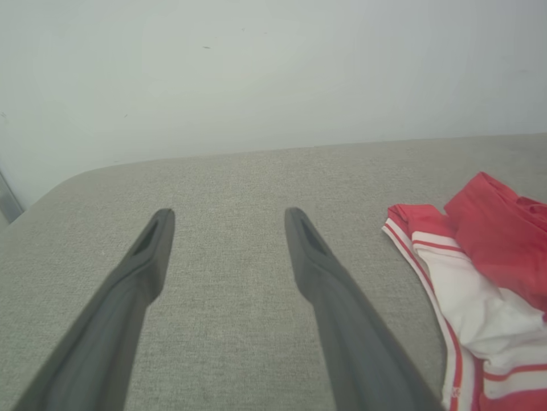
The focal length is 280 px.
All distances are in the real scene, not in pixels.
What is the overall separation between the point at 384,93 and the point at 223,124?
357 millimetres

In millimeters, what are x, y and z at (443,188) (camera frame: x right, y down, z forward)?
(198, -20, 346)

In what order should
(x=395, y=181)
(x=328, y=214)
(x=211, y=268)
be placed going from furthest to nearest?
(x=395, y=181), (x=328, y=214), (x=211, y=268)

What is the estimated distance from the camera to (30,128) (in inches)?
24.12

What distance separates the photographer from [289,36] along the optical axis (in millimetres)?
542

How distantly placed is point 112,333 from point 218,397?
0.149 m

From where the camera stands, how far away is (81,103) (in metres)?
0.590

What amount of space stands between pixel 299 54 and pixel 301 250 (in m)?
0.574

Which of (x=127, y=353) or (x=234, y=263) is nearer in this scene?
(x=127, y=353)

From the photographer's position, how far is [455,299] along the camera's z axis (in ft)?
0.695

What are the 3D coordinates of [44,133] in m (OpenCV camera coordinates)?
(-0.573, -0.180, 0.623)

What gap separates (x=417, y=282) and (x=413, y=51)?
52.4 cm

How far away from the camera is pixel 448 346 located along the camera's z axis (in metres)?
0.191

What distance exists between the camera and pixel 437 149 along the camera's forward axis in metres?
0.445

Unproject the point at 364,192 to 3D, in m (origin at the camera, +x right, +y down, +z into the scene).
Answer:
(0.108, -0.017, 0.347)

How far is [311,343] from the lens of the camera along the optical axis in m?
0.203

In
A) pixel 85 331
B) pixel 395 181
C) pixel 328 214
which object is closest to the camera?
pixel 85 331

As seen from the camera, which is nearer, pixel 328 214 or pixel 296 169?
pixel 328 214

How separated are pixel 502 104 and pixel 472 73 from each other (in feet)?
0.367

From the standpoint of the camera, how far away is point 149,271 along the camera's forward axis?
77 millimetres

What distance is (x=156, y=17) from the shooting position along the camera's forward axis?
1.668 feet

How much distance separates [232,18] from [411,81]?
1.287 feet

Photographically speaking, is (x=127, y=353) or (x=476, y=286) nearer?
(x=127, y=353)
